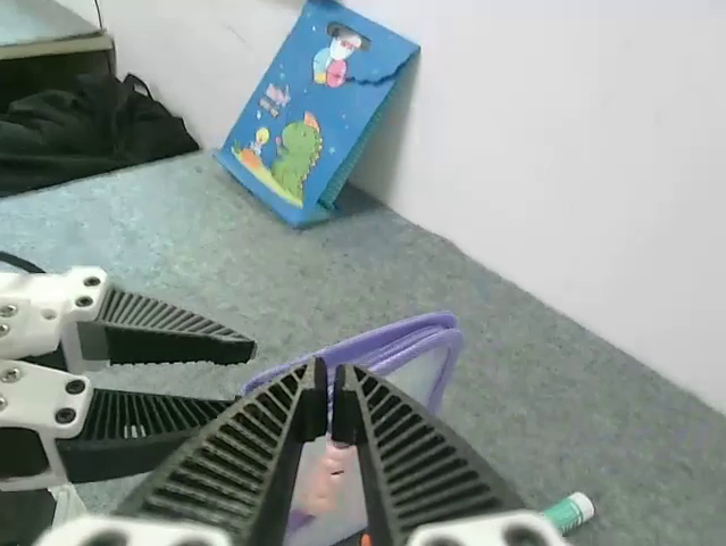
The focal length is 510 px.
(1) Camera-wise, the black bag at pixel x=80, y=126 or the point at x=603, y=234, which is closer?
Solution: The point at x=603, y=234.
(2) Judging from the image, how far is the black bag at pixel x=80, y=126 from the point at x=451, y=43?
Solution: 733 mm.
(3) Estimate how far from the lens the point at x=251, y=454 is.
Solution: 94 mm.
